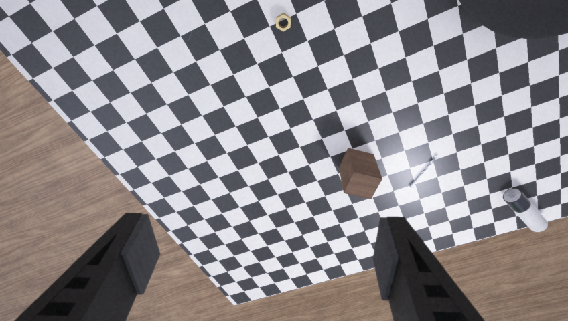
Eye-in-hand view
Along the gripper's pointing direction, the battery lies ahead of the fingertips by 25 centimeters.
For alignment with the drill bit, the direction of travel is right.
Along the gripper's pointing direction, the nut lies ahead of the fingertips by 25 centimeters.
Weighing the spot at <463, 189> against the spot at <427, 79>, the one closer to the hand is the spot at <427, 79>.
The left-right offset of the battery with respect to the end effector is 28 centimeters to the right.
